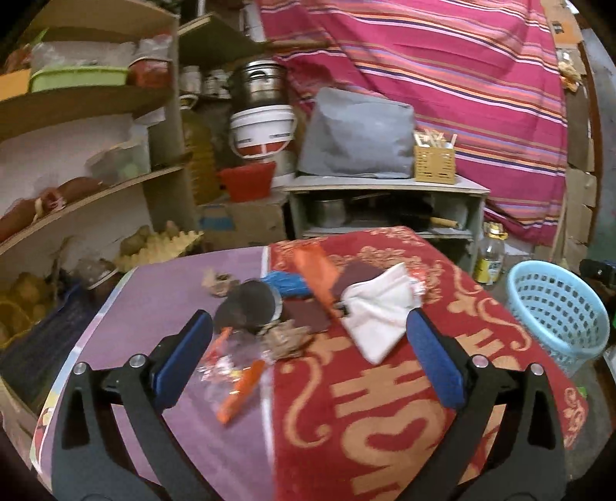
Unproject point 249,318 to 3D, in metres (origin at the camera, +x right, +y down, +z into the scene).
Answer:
(-0.064, 0.080, 0.248)

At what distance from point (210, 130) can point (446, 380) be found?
1.151m

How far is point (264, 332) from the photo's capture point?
24.5 centimetres

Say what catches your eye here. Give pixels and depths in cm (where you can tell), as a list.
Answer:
- clear orange-edged packet (231, 369)
- purple table (153, 301): 36.5 cm
- dark round lid (248, 303): 25.6 cm
- white wrapper (380, 308): 24.3 cm
- blue basket (559, 308)
- crumpled brown scrap (285, 337): 24.1 cm

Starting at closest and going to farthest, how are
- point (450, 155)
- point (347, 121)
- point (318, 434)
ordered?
point (318, 434)
point (450, 155)
point (347, 121)

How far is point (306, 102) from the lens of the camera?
1.075 m

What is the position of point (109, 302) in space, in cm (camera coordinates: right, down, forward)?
(-42.3, 12.2, 36.2)

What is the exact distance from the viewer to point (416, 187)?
0.731 metres

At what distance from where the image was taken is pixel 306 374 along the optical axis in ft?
0.753

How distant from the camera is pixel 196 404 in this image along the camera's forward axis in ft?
0.629

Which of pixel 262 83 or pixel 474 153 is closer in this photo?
pixel 262 83

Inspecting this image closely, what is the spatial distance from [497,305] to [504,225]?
1.210 metres

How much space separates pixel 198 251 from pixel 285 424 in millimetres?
787

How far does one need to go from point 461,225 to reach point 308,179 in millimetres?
657

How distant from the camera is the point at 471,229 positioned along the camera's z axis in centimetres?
78.5

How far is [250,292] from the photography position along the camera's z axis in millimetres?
264

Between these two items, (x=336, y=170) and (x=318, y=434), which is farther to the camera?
(x=336, y=170)

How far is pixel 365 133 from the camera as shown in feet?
2.616
